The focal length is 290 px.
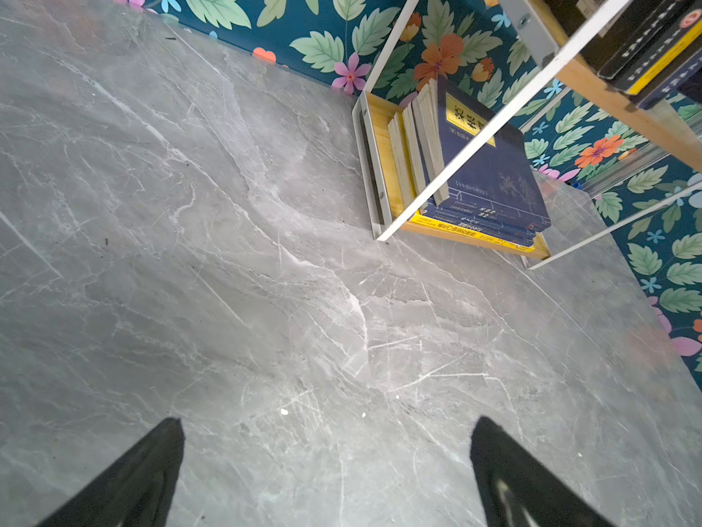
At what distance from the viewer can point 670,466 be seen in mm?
438

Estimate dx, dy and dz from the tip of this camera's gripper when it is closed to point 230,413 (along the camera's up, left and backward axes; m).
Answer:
(-0.047, 0.077, -0.107)

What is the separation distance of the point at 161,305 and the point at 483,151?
0.361 metres

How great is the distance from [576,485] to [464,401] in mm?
161

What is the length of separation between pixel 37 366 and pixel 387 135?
382 mm

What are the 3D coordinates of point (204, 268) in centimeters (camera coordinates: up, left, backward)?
(-0.4, 12.1, -23.4)

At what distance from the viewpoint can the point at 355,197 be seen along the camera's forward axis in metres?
0.359

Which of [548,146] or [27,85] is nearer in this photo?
[27,85]

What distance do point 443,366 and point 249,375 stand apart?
200 millimetres

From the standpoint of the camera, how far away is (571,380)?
1.350ft

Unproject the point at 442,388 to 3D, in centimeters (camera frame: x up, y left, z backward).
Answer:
(-11.8, -9.1, -30.2)

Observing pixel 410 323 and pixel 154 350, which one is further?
pixel 410 323

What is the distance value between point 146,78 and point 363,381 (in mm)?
349

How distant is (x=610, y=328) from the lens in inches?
20.89

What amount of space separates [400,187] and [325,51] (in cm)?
24.1

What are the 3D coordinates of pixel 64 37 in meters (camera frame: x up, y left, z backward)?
(0.200, 0.270, -0.259)

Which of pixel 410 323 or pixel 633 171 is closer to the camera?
pixel 410 323

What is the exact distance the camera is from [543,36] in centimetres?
18.9

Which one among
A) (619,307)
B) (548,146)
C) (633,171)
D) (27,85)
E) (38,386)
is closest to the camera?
(38,386)

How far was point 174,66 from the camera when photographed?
309 millimetres

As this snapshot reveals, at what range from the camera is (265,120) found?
340 mm

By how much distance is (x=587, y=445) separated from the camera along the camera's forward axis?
0.371m

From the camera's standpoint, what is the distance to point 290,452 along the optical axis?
21.0 cm

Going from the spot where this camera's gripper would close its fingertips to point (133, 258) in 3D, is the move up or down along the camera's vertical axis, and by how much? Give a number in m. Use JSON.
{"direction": "up", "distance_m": 0.056}

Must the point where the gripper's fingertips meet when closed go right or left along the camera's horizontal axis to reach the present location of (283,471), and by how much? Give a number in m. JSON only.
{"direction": "left", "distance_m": 0.040}

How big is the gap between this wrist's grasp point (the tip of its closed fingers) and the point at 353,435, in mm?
164

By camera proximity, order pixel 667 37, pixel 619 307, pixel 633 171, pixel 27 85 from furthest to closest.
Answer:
1. pixel 633 171
2. pixel 619 307
3. pixel 27 85
4. pixel 667 37
